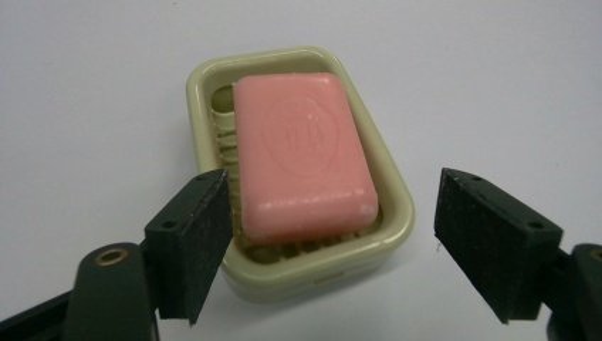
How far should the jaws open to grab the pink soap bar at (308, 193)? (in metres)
~0.051 m

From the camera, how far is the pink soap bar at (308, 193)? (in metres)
~0.117 m

